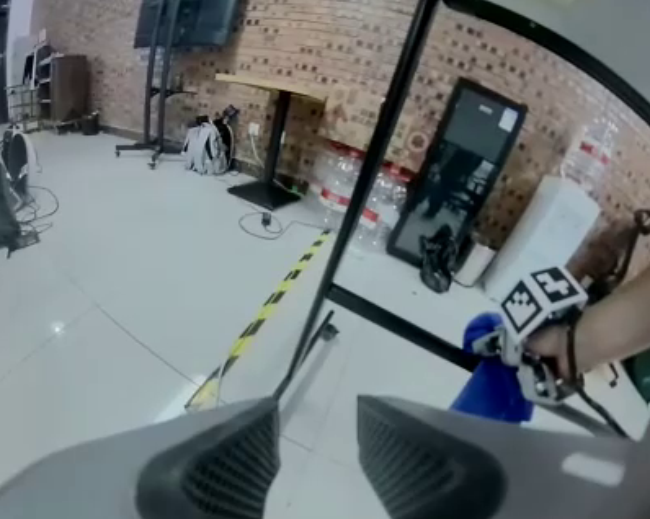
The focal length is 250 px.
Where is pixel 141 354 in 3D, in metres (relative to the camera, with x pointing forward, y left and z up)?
(0.566, 0.519, -0.263)

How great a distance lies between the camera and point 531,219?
1.257 metres

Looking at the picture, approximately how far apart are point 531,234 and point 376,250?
92.0 cm

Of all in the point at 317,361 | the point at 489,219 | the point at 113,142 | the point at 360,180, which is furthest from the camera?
the point at 113,142

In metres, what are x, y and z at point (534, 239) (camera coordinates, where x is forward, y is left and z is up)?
(1.183, -1.183, 0.137)

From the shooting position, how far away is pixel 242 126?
1875 millimetres

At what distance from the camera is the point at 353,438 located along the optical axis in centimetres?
55.4

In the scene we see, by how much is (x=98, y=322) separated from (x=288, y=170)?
1.658m

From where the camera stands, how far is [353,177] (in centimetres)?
136.8

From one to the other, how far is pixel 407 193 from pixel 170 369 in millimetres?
1340

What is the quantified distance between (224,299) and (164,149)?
5.876 feet

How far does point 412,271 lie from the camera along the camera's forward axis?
55.28 inches

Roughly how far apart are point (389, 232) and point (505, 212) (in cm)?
87.8

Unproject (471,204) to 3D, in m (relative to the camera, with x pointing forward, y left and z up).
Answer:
(1.217, -0.770, 0.298)

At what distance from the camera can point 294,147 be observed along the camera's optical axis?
1.825 metres

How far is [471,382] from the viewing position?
363 mm

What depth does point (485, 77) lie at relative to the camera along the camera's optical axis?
4.014 feet

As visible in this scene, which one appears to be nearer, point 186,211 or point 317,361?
point 317,361

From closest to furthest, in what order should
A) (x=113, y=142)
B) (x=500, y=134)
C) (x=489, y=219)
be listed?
(x=500, y=134) < (x=489, y=219) < (x=113, y=142)

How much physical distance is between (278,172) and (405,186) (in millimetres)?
1074

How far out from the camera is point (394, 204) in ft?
4.437

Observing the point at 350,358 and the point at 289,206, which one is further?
the point at 289,206

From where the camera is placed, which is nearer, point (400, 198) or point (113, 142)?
point (400, 198)
